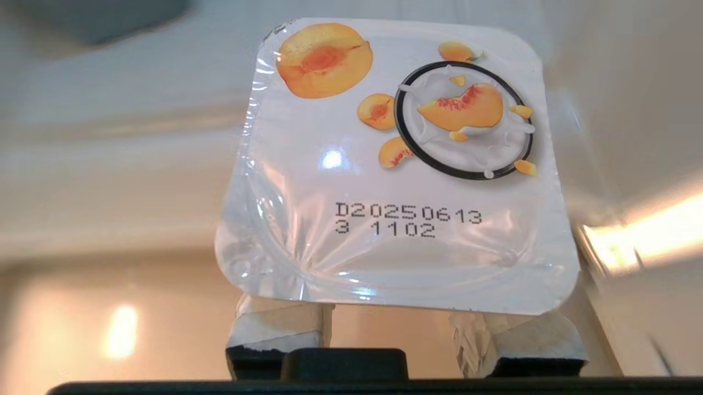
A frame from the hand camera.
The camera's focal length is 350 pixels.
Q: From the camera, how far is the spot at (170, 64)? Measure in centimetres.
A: I'd say 22.4 cm.
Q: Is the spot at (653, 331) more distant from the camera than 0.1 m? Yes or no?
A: yes
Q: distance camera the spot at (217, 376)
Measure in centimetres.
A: Somewhere near 20.7 cm.
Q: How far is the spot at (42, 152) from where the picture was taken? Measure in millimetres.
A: Somewhere near 211 mm.
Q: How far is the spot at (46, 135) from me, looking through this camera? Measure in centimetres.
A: 21.5 cm, roughly.
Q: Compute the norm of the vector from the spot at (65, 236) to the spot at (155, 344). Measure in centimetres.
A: roughly 8.0 cm
